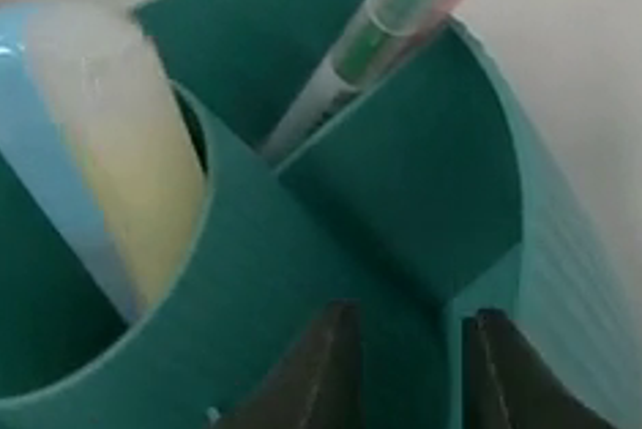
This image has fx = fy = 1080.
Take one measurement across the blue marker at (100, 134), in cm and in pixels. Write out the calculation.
Physical size ≈ 3.1 cm
Edges: (27, 187), (174, 82)
Apparent size = √((174 - 27)² + (187 - 82)²) = 181 px
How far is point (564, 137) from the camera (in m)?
0.292
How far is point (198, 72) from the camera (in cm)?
25.3
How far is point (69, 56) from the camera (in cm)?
16.7
